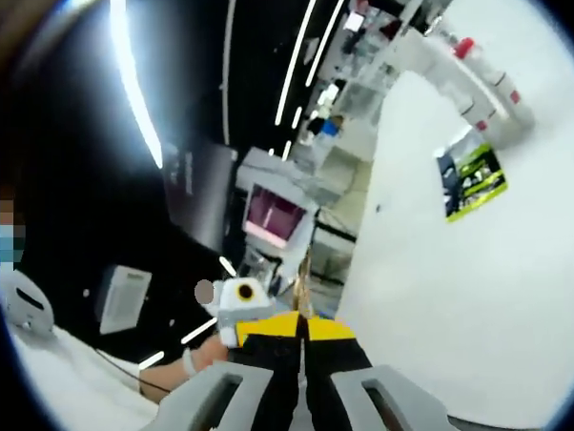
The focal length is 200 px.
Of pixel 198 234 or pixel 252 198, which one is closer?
pixel 252 198

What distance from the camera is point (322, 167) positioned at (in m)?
3.551

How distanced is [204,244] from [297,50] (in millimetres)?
5005

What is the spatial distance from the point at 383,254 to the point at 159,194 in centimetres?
289.3

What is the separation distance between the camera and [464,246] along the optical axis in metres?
0.180

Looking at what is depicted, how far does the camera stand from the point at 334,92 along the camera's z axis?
447.8 centimetres

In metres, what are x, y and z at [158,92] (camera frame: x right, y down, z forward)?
(-1.468, -1.377, 1.620)

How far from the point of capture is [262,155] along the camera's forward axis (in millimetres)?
4723

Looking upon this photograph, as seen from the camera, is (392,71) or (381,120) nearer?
(381,120)

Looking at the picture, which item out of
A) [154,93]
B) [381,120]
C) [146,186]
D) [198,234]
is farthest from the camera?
[146,186]

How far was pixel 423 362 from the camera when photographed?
15.3cm

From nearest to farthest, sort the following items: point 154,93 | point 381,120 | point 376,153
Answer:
1. point 376,153
2. point 381,120
3. point 154,93

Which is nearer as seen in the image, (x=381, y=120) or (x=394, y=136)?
(x=394, y=136)

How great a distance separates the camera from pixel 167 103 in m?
1.841

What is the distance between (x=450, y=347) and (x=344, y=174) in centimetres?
364.5

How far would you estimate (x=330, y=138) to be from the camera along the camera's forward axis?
9.477 feet

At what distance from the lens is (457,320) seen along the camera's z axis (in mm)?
142

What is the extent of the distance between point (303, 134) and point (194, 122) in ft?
10.171

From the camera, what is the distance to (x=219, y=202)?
0.728 metres

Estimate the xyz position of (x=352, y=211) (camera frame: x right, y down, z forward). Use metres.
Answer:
(0.996, -0.069, 2.980)

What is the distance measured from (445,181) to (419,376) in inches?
11.66

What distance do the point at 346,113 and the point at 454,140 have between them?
5.864 feet

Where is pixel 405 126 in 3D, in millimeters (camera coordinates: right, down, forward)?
(357, -279, 498)
